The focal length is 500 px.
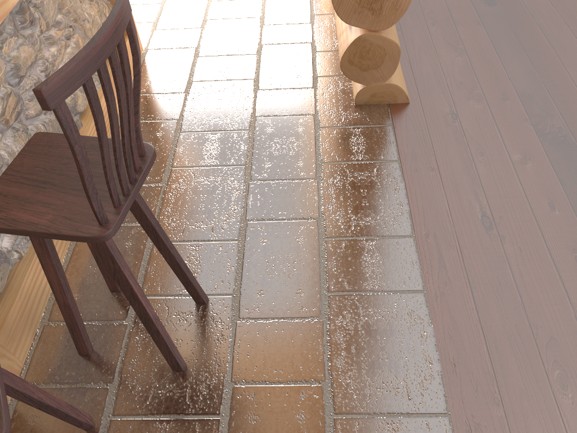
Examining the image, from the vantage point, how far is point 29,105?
221 centimetres

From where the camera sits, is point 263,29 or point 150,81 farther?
point 263,29

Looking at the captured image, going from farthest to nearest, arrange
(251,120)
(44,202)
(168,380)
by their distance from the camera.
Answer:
(251,120)
(168,380)
(44,202)

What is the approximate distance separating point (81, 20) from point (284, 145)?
50.1 inches

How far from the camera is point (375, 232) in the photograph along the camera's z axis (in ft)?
7.73

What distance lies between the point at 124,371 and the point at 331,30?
107 inches

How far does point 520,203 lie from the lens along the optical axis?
243 centimetres

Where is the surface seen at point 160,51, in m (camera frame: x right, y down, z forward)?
(-0.91, -1.17, 3.54)

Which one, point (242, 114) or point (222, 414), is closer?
point (222, 414)

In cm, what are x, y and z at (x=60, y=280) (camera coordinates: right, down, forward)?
(-75, 21, 165)

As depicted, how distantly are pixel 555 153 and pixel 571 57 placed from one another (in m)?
0.98

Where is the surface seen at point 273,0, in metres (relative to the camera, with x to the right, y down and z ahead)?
(-0.12, -1.70, 3.95)

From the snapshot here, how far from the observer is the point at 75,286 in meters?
2.24

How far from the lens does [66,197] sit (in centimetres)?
140

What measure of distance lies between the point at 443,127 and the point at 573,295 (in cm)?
116

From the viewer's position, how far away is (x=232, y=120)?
9.75ft

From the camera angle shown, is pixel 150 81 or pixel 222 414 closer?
pixel 222 414

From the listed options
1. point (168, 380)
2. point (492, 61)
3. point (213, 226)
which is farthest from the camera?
point (492, 61)

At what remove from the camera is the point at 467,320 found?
203 centimetres

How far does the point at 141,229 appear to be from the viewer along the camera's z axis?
244cm

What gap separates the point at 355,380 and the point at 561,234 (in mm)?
1202

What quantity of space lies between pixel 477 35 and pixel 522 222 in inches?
67.2

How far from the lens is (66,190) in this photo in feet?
4.66
